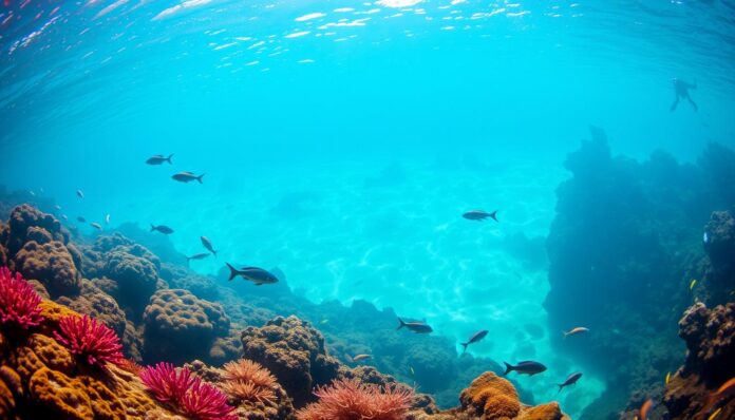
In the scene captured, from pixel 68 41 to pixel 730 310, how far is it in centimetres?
2716

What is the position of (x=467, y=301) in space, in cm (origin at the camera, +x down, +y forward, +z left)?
(543, 2148, -593)

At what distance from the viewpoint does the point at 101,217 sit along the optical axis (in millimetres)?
63094

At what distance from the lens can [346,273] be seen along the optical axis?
2614cm

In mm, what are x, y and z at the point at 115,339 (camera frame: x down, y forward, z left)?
(1138, 3178, 2215)

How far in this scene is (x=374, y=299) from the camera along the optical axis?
77.3 feet

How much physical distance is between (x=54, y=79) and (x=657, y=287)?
38206mm

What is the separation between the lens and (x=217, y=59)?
1268 inches

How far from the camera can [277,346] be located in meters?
5.92

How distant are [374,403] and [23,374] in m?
2.80

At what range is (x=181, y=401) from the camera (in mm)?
3088

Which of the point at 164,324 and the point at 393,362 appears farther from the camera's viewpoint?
the point at 393,362

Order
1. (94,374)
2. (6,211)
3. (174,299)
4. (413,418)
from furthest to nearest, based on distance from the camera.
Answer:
(6,211), (174,299), (413,418), (94,374)

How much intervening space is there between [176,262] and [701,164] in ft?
129

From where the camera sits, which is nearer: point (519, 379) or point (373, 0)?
point (519, 379)

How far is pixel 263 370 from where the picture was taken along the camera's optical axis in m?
4.49

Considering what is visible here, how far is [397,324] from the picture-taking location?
60.8 feet

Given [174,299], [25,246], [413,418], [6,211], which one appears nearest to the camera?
[413,418]

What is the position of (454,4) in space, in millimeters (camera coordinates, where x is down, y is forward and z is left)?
(-15191, 26719, -6444)

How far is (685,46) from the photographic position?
87.5 feet

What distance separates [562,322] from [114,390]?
2095 cm

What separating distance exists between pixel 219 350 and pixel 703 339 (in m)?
9.62

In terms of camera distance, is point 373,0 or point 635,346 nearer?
point 635,346
